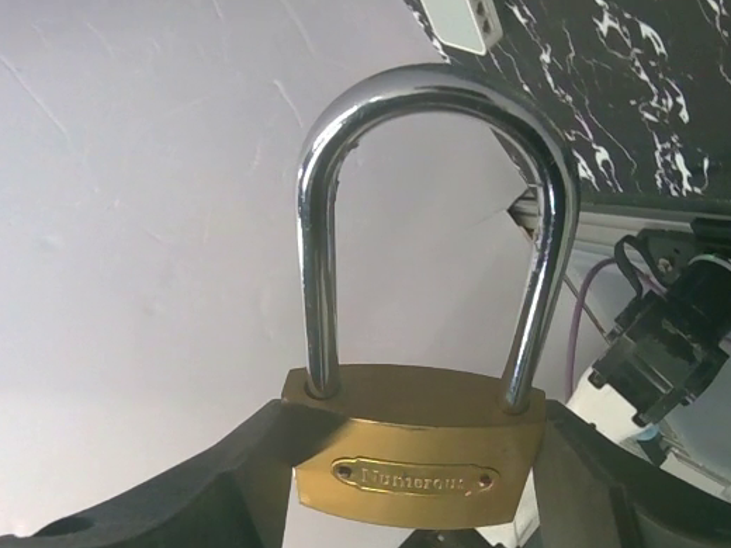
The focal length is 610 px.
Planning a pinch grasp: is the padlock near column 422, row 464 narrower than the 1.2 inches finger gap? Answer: no
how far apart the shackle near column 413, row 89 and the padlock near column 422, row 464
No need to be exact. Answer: 3 inches
